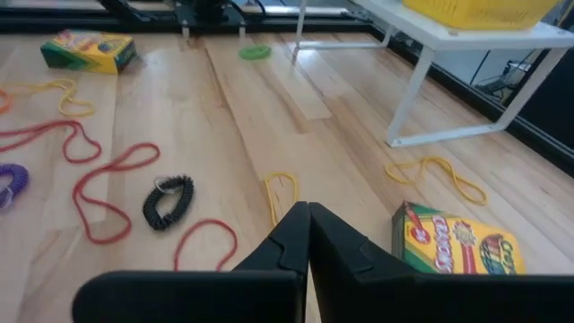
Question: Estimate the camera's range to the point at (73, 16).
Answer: 500 mm

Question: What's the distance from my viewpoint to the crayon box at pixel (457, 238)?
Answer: 238 mm

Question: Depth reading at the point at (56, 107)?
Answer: 342 mm

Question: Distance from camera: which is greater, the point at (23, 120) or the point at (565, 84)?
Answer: the point at (565, 84)

